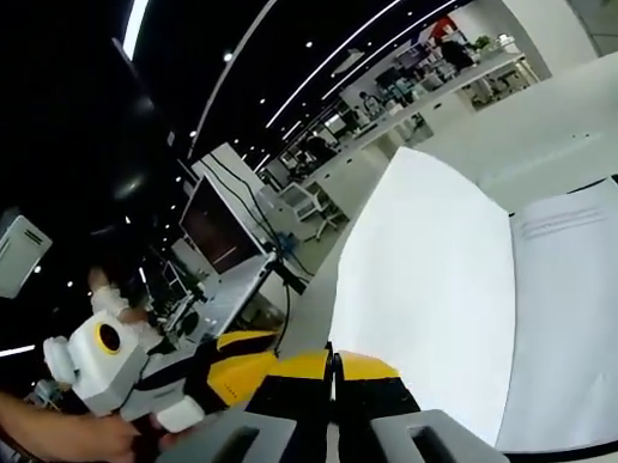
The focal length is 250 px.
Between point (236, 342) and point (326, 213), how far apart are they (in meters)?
3.214

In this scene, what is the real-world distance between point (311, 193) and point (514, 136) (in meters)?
2.960

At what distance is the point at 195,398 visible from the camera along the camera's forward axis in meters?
0.124

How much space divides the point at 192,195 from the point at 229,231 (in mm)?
145

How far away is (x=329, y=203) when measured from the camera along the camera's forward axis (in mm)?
3304

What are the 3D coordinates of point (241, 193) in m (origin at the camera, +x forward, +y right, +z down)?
(4.345, -1.202, -0.683)

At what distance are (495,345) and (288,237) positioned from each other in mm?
3832

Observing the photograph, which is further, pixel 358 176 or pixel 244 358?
pixel 358 176

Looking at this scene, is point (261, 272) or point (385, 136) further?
point (385, 136)

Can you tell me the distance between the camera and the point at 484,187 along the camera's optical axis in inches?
15.31

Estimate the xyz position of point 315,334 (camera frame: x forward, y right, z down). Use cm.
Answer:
(43.8, 1.0, 18.9)

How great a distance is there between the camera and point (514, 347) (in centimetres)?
14.9

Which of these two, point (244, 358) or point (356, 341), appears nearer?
point (356, 341)

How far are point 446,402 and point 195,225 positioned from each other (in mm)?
713

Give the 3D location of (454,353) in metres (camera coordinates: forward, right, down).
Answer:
(0.139, 0.100, 0.084)

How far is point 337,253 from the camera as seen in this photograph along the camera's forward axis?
686mm

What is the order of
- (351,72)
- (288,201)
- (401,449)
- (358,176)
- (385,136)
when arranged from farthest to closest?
(351,72) → (288,201) → (385,136) → (358,176) → (401,449)

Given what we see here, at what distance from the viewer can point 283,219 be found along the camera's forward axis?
12.330 feet

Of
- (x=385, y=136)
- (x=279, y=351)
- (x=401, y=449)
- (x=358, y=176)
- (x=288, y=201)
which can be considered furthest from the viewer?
(x=288, y=201)

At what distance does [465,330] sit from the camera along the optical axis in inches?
5.92

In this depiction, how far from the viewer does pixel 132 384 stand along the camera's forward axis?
0.136 meters

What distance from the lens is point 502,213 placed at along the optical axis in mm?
265

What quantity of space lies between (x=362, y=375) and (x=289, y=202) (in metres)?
3.448
